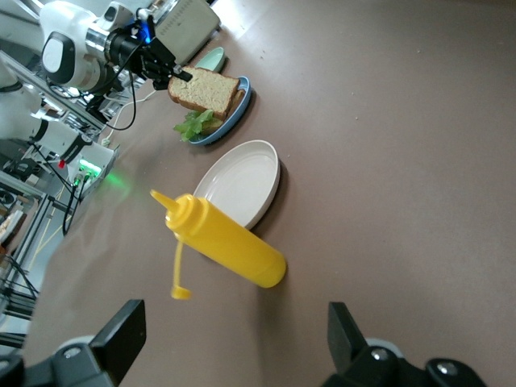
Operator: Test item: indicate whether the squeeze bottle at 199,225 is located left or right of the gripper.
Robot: Left.
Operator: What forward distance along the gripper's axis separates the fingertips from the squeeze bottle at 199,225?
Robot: 12.8 cm.
